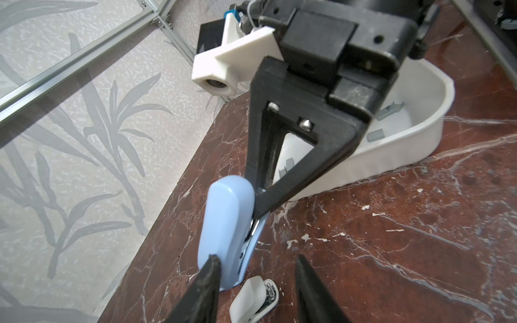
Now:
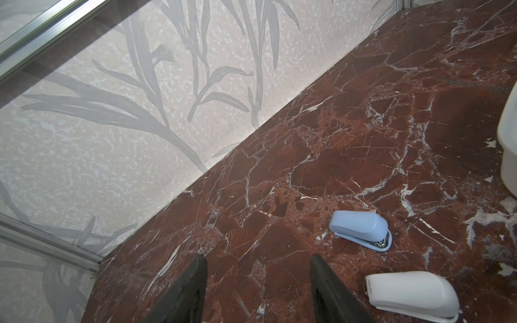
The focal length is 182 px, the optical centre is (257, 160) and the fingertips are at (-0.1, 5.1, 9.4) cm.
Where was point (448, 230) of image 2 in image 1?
[267, 237]
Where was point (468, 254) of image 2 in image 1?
[276, 247]
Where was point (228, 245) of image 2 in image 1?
out of view
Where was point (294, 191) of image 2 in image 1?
[183, 277]
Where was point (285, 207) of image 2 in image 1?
[178, 299]
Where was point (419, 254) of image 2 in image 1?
[258, 266]
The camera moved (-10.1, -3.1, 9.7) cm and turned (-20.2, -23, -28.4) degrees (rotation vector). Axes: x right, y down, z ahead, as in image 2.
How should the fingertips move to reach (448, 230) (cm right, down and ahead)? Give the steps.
Same point in image 1: (267, 237)
Lens distortion: small
Without the rotation = (267, 237) rotated by (20.2, 23, 28.4) degrees = (316, 187)
Disparity in x = 316 - 448 = -132 px
Pixels from centre = 316 - 257 = 59 px
Depth = (focal length · move right - pixels from centre · move ahead) / disparity = (182 · (-10.1) - 59 · 9.7) / (-132) = (-1838.2 - 572.3) / (-132) = -2410.5 / (-132) = 18.3 cm
Right of the camera ≈ 19.3 cm
Down from the camera ≈ 6.6 cm
From the fingertips = (right, down, depth) - fingertips = (19.3, 6.6, 18.3) - (-0.1, 5.1, 9.4) = (19.4, 1.5, 8.9) cm
If I closed now, would that point be between the fingertips? no
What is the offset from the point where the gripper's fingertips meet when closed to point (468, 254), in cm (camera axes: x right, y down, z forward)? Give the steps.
Same point in image 1: (276, 247)
Lens distortion: small
Without the rotation = (276, 247) rotated by (20.2, 23, 28.4) degrees = (319, 199)
Disparity in x = 319 - 468 = -149 px
Pixels from centre = 319 - 257 = 62 px
Depth = (focal length · move right - pixels from centre · move ahead) / disparity = (182 · (-10.1) - 62 · 9.7) / (-149) = (-1838.2 - 601.4) / (-149) = -2439.6 / (-149) = 16.4 cm
Right of the camera ≈ 19.1 cm
Down from the camera ≈ 8.0 cm
From the fingertips = (right, down, depth) - fingertips = (19.1, 8.0, 16.4) - (-0.1, 5.1, 9.4) = (19.2, 2.9, 7.0) cm
If I closed now, would that point be between the fingertips? no
